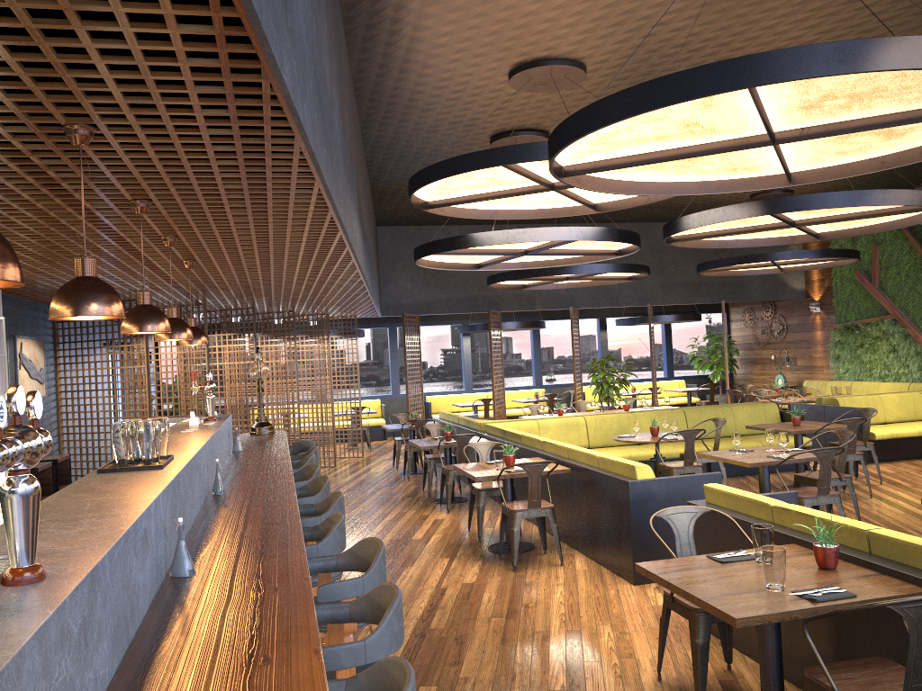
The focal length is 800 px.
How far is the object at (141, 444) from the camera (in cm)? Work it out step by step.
Endpoints: (142, 419), (145, 463)
Physical span ≈ 20.5 cm
Span in the image = √((145 - 142)² + (463 - 419)²) = 44 px
Depth = focal length · physical span / span in the image = 800 · 20.5 / 44 = 372.7 cm
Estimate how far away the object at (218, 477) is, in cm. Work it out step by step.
Endpoints: (218, 458), (218, 496)
Physical span ≈ 22.1 cm
Span in the image = 496 - 458 = 38 px
Depth = focal length · physical span / span in the image = 800 · 22.1 / 38 = 465.3 cm
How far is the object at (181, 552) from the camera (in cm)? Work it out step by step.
Endpoints: (178, 518), (192, 576)
Physical span ≈ 21.5 cm
Span in the image = √((192 - 178)² + (576 - 518)²) = 60 px
Depth = focal length · physical span / span in the image = 800 · 21.5 / 60 = 286.7 cm
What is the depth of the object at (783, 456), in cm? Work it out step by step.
Endpoints: (767, 457), (795, 454)
Physical span ≈ 25.4 cm
Span in the image = √((795 - 767)² + (457 - 454)²) = 28 px
Depth = focal length · physical span / span in the image = 800 · 25.4 / 28 = 725.7 cm
